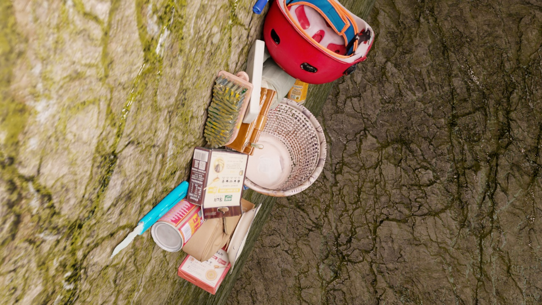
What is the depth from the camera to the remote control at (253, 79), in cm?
70.5
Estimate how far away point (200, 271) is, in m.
1.029
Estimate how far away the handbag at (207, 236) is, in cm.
94.6
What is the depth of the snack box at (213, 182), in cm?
74.1
